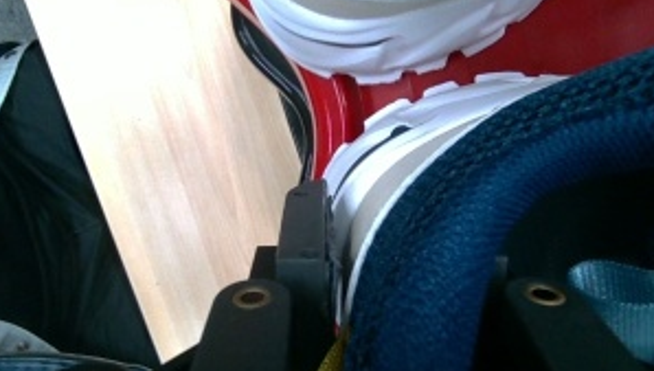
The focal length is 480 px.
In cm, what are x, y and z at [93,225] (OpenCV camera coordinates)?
(-26.5, 4.5, 54.1)

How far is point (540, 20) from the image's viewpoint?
0.475 feet

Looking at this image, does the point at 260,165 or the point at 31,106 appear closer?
the point at 260,165

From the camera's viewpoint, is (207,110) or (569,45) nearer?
(569,45)

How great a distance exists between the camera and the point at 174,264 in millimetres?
482

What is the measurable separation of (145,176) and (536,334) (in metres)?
0.457

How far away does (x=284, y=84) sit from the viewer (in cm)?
36.4

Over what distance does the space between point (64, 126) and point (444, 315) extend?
558 mm

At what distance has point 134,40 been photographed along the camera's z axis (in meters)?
0.456

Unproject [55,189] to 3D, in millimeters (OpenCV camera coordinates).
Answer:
(-303, 5, 532)

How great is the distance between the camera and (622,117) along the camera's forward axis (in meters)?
0.068

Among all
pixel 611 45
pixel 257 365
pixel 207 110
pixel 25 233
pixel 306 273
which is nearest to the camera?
pixel 257 365

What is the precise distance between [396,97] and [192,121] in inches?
13.89

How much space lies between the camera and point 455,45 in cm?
12.7

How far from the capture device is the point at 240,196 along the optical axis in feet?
1.571

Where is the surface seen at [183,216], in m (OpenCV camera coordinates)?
(-0.143, 0.031, 0.477)

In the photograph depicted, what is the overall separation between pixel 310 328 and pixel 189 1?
0.438 m

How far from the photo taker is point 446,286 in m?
0.069

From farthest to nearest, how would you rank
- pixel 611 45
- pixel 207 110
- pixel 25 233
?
pixel 25 233, pixel 207 110, pixel 611 45

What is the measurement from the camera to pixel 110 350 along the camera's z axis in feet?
1.816

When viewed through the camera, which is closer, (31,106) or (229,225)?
(229,225)

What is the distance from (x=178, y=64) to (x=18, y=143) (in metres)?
0.213

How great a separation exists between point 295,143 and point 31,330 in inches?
13.65
